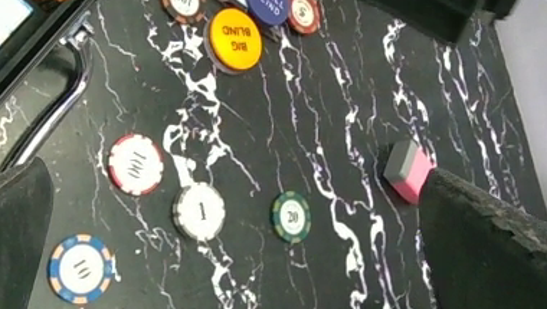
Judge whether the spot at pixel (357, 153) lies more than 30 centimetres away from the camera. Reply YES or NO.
YES
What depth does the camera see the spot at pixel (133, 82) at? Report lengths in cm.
41.7
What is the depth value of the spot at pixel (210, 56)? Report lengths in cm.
46.8
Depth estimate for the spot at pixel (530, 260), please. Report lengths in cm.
9.5
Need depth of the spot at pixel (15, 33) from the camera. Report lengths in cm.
33.7
